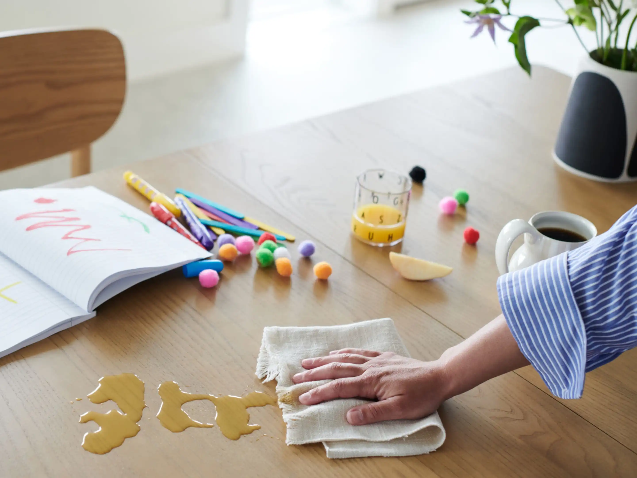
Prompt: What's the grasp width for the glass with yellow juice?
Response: To grasp the glass with yellow juice, the gripper must open about 0.07 m.

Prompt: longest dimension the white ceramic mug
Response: Judging from the image, the white ceramic mug is about 0.12 m long.

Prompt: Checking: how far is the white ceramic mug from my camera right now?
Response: The distance between the lens and the white ceramic mug is 1.40 m.

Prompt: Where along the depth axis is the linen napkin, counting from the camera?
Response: The camera sees the linen napkin at a depth of 1.26 m.

